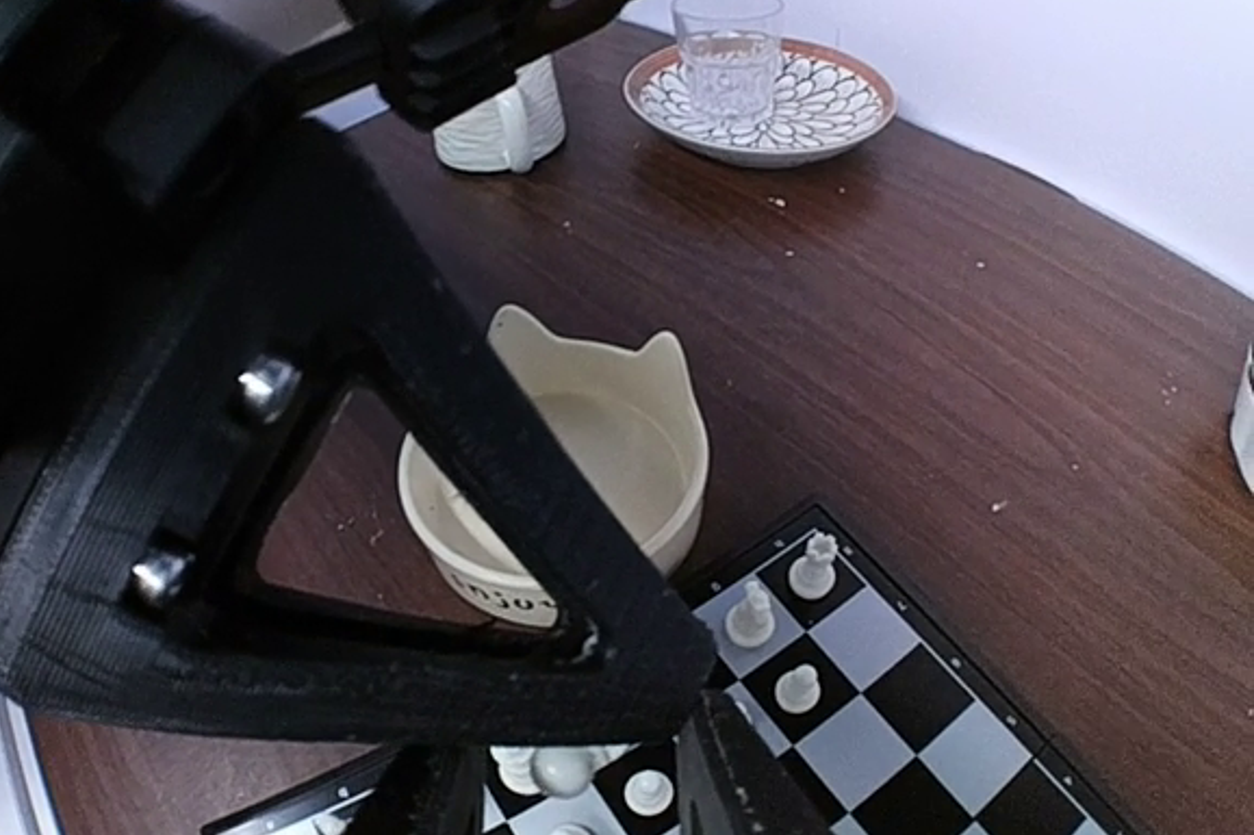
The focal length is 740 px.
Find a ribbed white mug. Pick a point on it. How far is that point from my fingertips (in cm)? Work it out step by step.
Where the fingertips would meet: pixel (582, 728), depth ~ 9.2 cm
Ribbed white mug: pixel (513, 129), depth ~ 47.5 cm
Ahead = object depth - fingertip depth = 47.5 - 9.2 = 38.3 cm
Right of the fingertips ~ -4.0 cm
Down from the fingertips ~ -19.1 cm
Total distance = sqrt(ahead**2 + right**2 + down**2) = sqrt(38.3**2 + (-4.0)**2 + (-19.1)**2) = 43.0 cm
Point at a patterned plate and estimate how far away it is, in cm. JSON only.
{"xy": [832, 103], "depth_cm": 54.4}
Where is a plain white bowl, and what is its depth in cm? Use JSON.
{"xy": [619, 406], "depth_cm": 33.8}
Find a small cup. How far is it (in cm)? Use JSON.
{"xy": [725, 24], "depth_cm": 47.7}
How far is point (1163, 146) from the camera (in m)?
0.390
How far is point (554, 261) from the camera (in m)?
0.450
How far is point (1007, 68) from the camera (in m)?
0.468
